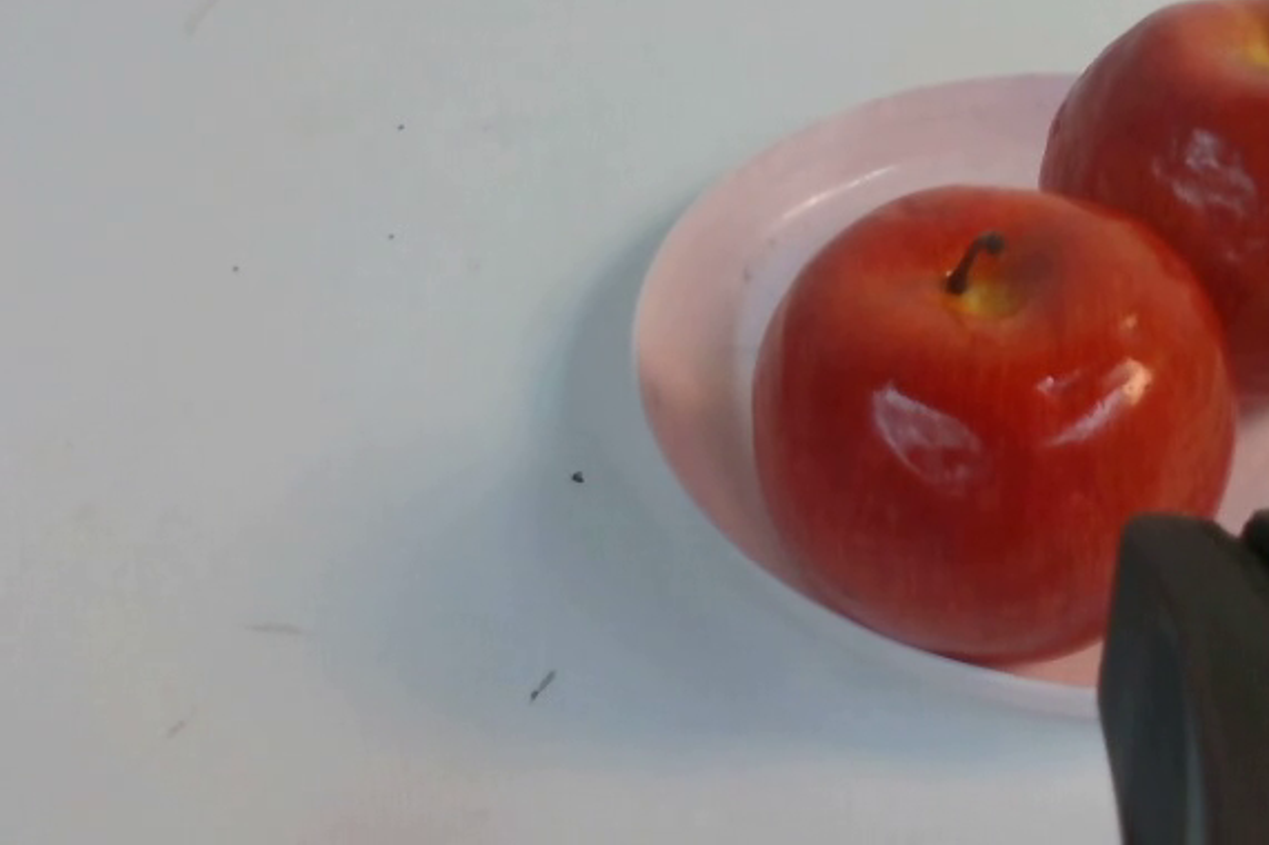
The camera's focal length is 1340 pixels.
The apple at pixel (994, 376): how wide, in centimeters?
around 7.7 cm
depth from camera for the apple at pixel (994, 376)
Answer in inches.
around 7.9 in
